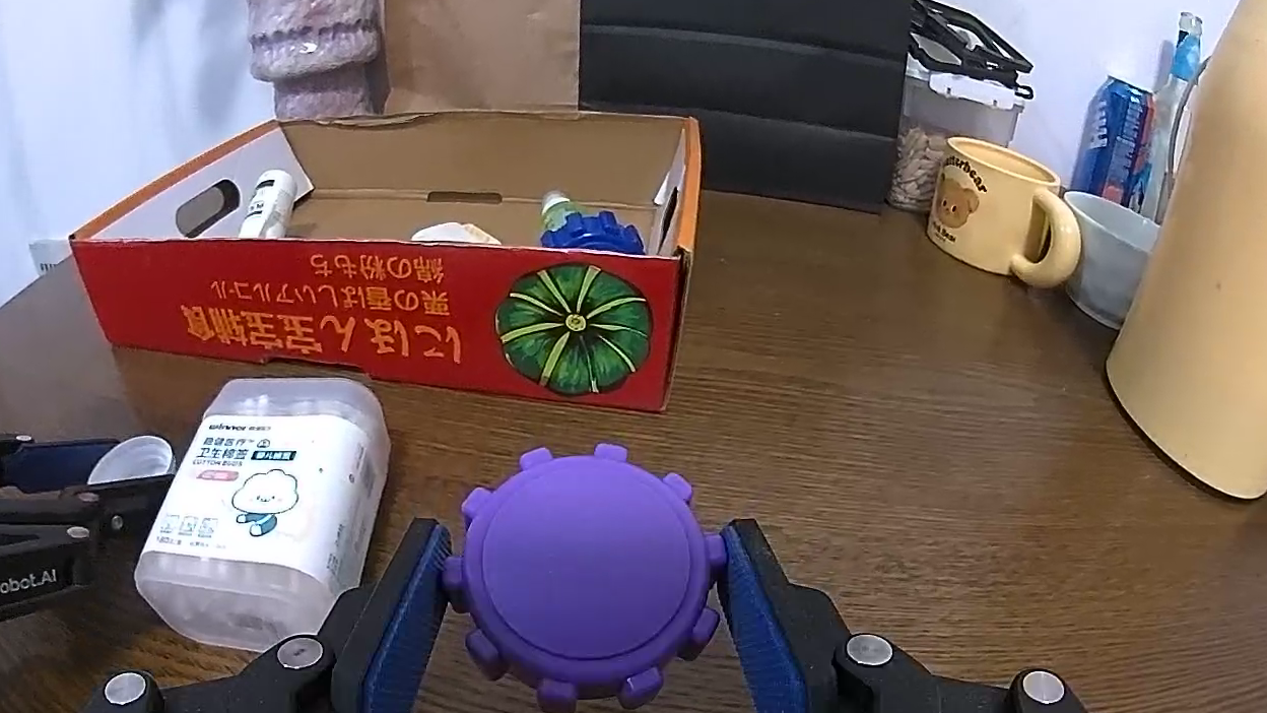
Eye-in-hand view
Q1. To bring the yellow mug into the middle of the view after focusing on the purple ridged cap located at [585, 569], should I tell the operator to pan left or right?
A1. right

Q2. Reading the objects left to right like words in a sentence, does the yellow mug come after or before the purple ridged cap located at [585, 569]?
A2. after

